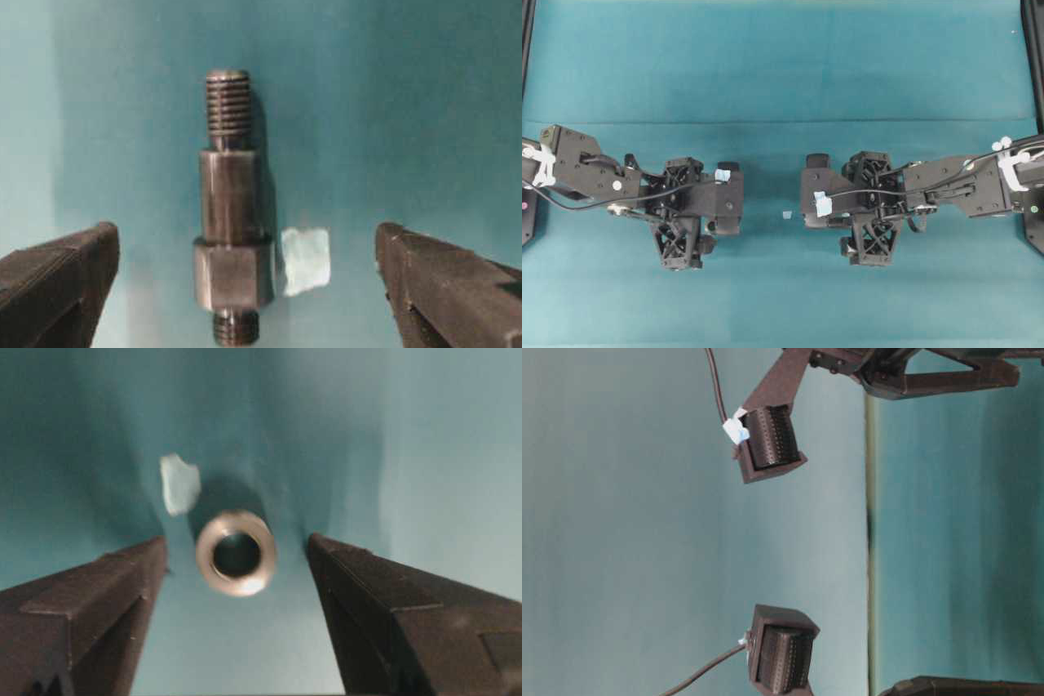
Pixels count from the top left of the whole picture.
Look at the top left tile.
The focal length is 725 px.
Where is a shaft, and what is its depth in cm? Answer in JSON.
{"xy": [231, 197], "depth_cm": 16.6}
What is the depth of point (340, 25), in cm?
16.5
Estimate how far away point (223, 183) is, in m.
0.165
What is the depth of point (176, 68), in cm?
16.8
